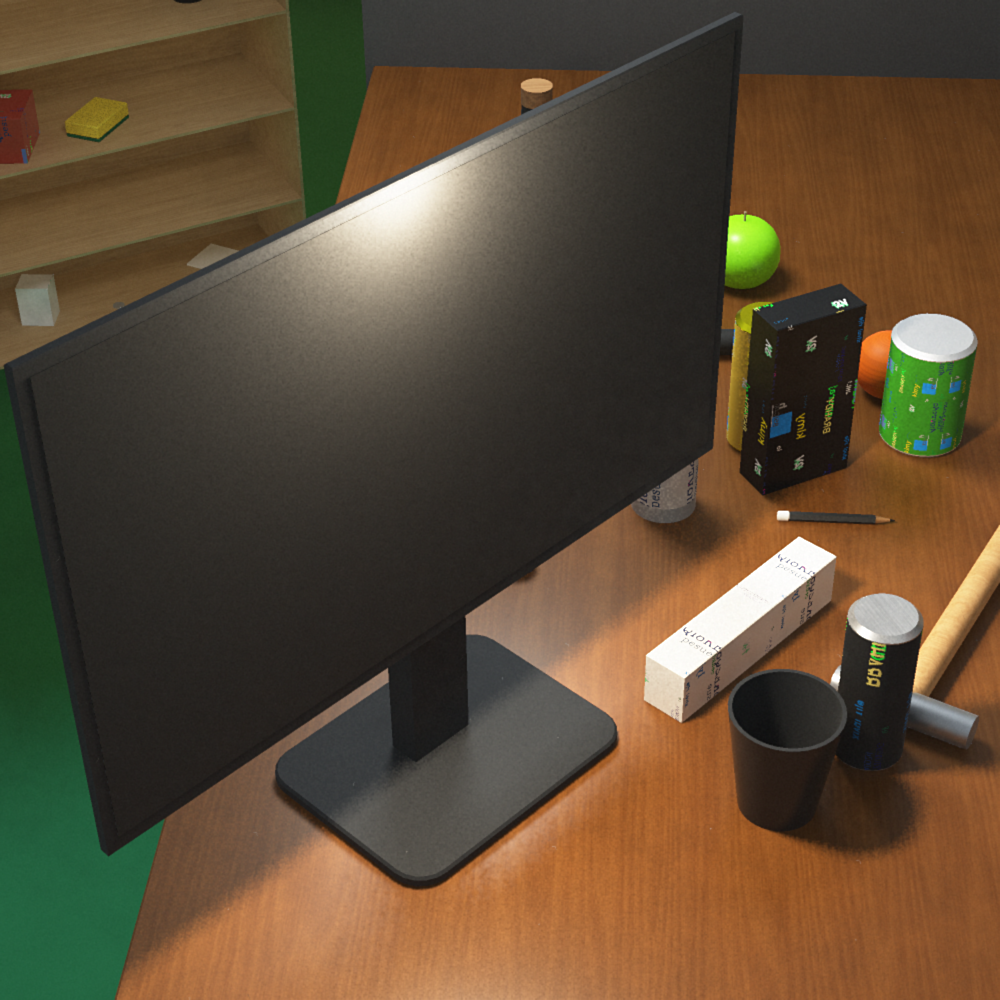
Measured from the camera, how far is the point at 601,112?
124.2 cm

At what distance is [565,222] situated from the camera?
4.149ft

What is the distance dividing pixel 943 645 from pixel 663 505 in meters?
0.276

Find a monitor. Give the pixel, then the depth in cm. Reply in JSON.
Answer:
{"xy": [384, 466], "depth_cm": 123.6}

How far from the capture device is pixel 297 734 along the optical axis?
1.471 metres

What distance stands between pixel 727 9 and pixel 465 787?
1230 mm

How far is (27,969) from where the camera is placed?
2362 millimetres

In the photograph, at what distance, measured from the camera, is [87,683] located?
3.682 ft

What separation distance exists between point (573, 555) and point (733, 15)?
505mm

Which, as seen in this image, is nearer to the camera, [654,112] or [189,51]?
[654,112]

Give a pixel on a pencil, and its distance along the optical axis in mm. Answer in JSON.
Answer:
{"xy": [831, 517], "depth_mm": 1662}

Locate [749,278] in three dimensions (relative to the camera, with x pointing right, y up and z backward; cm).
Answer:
(24.8, 22.0, -193.3)

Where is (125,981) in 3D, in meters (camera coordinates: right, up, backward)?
(-0.249, -0.320, -1.290)

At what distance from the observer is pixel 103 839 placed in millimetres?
1197

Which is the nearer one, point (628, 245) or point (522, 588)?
point (628, 245)

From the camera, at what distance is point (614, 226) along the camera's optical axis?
1306 millimetres

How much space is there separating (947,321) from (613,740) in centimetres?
52.8

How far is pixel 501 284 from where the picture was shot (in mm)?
1243

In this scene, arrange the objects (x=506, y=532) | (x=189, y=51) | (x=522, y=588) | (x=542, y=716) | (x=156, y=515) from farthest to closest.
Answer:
(x=189, y=51), (x=522, y=588), (x=542, y=716), (x=506, y=532), (x=156, y=515)
